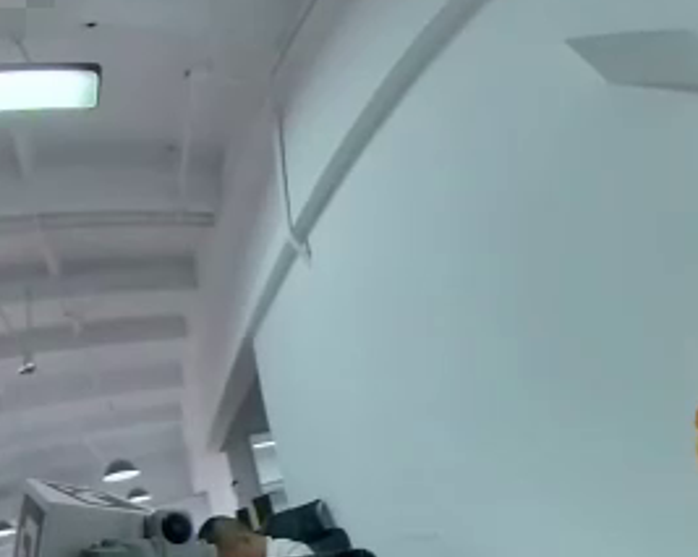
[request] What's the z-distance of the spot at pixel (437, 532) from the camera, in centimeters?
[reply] I'd estimate 87.3 cm.
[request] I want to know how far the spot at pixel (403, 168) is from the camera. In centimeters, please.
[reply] Somewhere near 112.3 cm.
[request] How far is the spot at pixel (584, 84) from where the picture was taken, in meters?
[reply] Around 0.643 m.
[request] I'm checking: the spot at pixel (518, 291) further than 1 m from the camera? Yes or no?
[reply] no
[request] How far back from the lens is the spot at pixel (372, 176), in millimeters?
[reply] I'd estimate 1266 mm.
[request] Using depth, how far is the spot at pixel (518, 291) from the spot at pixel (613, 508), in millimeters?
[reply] Roughly 443 mm.
